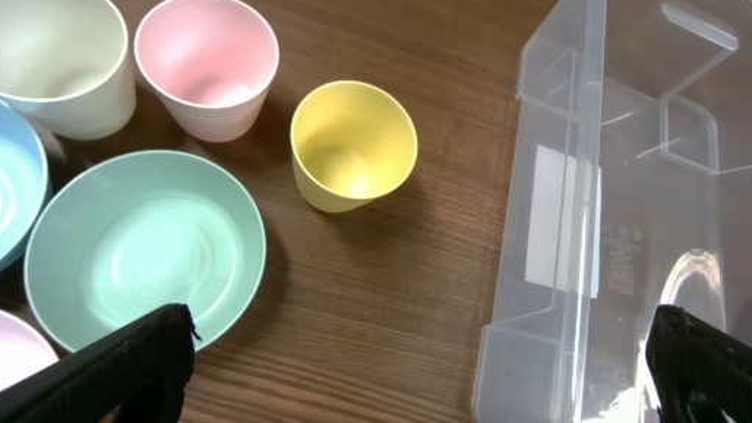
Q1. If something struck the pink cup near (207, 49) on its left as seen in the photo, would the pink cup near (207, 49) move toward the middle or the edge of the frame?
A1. The middle.

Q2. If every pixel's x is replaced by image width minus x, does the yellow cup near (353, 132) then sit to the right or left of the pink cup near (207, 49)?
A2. Left.

